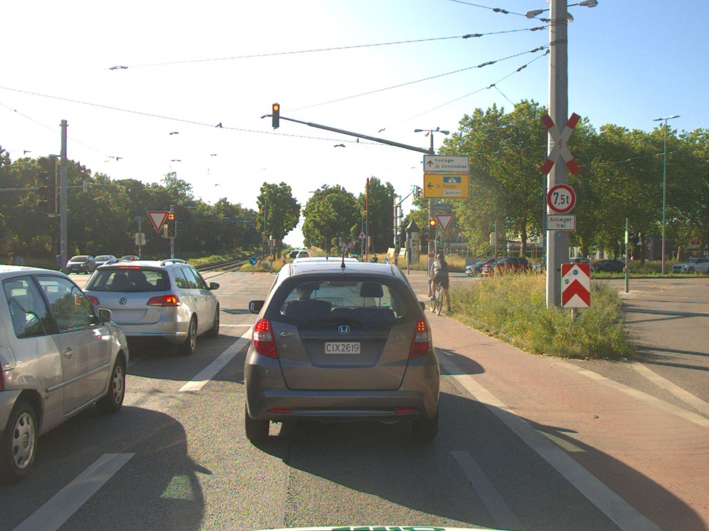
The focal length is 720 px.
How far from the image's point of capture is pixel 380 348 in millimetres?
5738

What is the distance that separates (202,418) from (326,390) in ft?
6.13

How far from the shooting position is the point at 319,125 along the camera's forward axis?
91.1 feet

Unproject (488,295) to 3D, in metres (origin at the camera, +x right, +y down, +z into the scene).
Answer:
(3.59, 0.77, 19.18)

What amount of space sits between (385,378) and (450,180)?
24994mm

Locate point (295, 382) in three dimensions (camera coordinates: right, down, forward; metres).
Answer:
(-0.47, 0.90, 5.78)

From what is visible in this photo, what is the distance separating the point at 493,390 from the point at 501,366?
6.99 feet

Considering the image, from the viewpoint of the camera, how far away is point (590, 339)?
12296mm

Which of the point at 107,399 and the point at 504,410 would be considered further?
the point at 504,410

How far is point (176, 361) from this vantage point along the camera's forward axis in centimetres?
1103

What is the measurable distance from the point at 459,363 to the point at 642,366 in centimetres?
283

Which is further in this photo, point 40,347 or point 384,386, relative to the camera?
point 384,386

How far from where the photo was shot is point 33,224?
7651 cm

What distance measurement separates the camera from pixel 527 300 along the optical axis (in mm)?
16274

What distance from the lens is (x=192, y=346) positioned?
11644 mm

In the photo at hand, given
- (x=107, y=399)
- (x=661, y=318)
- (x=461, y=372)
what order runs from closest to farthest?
1. (x=107, y=399)
2. (x=461, y=372)
3. (x=661, y=318)

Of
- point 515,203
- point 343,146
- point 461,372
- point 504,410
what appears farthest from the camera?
point 515,203

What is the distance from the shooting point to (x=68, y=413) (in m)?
5.71

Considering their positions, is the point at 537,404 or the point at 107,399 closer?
the point at 107,399

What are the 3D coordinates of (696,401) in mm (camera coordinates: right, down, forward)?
(3951, 1498, 8284)

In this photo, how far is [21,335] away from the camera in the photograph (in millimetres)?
5159

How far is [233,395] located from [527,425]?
3.33 m

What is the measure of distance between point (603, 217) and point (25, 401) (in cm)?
8014
